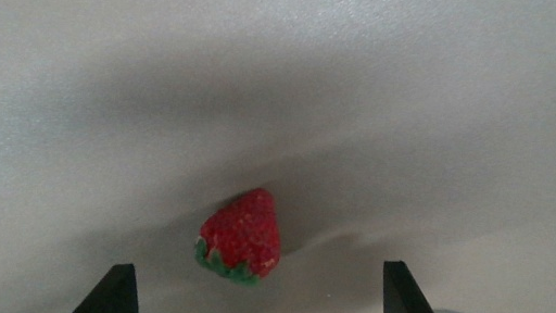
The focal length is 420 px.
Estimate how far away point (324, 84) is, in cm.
16.4
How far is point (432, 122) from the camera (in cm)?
16.7
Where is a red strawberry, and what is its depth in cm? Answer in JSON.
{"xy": [238, 245], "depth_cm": 15.4}
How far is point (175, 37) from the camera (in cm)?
16.1
